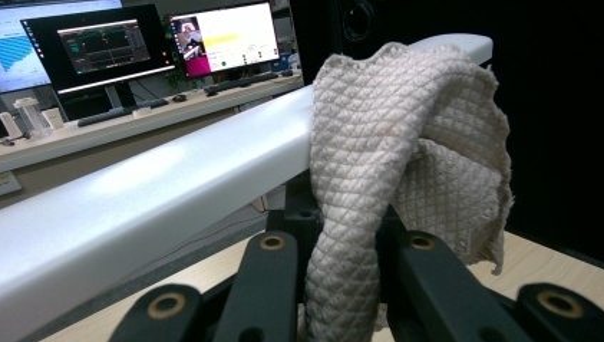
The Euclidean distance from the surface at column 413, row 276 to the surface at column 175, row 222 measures 2 inches.
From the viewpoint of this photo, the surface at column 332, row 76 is 3 inches away.
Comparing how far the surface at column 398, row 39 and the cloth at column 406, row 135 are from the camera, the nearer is the cloth at column 406, row 135.
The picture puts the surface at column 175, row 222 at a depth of 3 inches.
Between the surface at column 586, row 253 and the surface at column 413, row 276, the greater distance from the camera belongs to the surface at column 586, row 253.
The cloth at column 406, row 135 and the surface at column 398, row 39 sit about 50 inches from each other.
